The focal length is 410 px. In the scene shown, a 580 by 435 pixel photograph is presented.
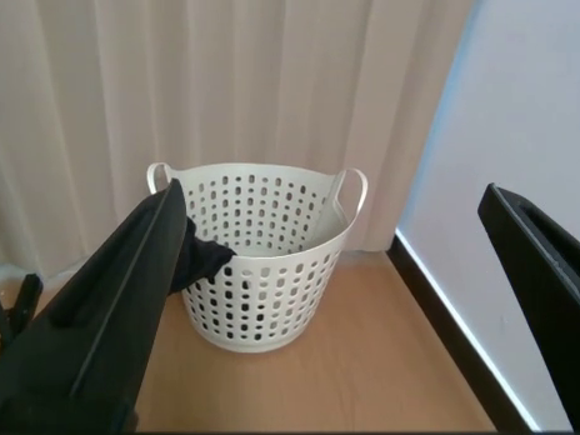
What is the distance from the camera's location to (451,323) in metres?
1.017

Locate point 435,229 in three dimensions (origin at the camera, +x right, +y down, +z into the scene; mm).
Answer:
(394, 32, 1081)

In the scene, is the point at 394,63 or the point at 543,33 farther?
the point at 394,63

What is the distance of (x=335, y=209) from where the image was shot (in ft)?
3.184

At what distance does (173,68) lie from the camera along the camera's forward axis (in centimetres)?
83.2

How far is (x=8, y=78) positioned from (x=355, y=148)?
0.755 meters

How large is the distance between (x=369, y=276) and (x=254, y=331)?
18.80 inches

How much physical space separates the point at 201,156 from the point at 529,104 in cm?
71.2

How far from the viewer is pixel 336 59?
2.912 feet

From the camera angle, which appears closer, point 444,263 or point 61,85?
point 61,85

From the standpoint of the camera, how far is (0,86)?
0.776 m

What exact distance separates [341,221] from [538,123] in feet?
1.467

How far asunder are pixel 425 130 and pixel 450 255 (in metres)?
0.329

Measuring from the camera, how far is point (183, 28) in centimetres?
77.8

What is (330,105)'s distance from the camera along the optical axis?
958mm

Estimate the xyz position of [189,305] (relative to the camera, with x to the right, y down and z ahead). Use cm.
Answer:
(-22.2, 19.6, 90.6)

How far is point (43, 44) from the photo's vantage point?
0.790 m

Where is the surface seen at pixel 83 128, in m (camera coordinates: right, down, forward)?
(-0.442, -0.191, 0.874)

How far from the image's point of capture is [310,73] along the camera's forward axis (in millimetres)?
899

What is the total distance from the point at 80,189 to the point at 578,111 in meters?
1.061

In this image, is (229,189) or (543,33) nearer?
(543,33)
